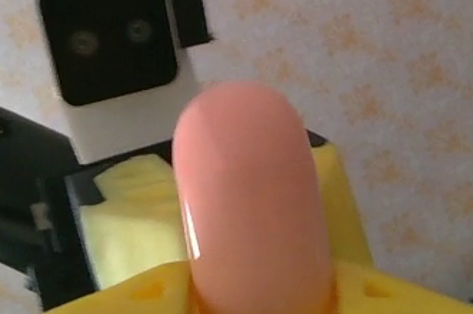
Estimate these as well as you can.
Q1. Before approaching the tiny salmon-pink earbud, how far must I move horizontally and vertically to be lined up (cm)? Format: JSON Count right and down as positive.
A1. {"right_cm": -0.2, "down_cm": -2.1}

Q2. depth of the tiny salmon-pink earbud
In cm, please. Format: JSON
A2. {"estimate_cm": 7.9}

